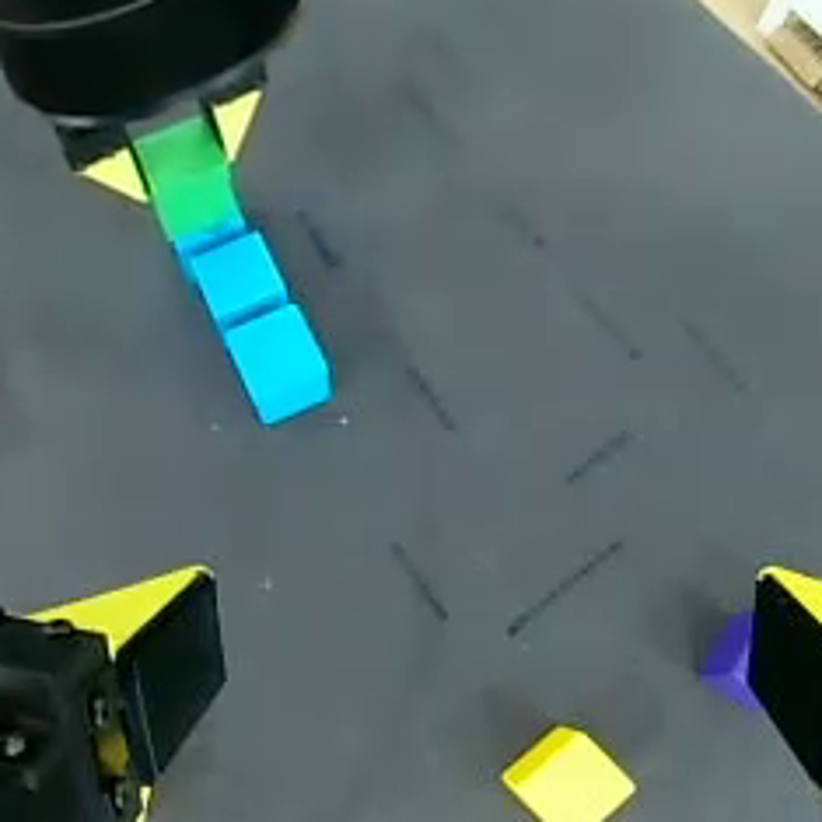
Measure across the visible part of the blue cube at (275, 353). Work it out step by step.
Real size ≈ 3.8 cm
Edge pixels: (259, 316), (302, 411)
Apparent size = √((302 - 259)² + (411 - 316)²) = 104 px
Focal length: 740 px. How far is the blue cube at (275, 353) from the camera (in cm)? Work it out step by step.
Depth = focal length × real size / apparent size = 740 × 3.8 / 104 = 27.0 cm
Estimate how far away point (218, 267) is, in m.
0.27
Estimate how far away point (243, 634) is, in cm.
23.6
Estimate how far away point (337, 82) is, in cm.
35.6
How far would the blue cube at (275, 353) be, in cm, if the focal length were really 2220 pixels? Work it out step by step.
Depth = focal length × real size / apparent size = 2220 × 3.8 / 104 = 81.1 cm
